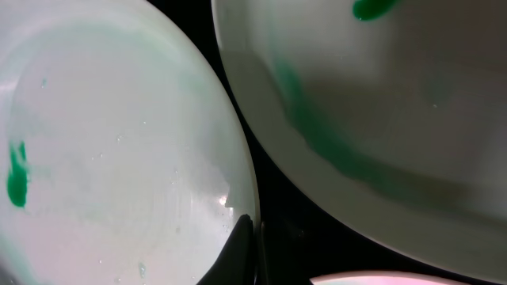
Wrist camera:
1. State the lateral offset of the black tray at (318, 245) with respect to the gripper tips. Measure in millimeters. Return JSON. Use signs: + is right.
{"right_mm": 28}
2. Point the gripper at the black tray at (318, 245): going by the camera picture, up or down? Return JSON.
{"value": "down"}
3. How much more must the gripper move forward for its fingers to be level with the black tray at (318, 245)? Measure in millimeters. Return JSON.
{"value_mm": 7}
